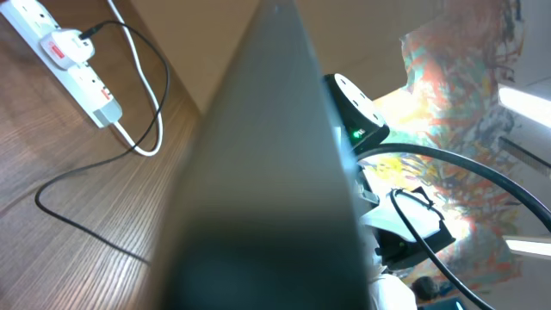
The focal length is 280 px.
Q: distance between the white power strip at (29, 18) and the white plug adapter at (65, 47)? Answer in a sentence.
I get 0.061 metres.
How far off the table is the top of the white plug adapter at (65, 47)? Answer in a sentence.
It reaches 0.059 metres.
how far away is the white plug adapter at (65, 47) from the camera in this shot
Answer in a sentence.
I'd say 0.391 metres.
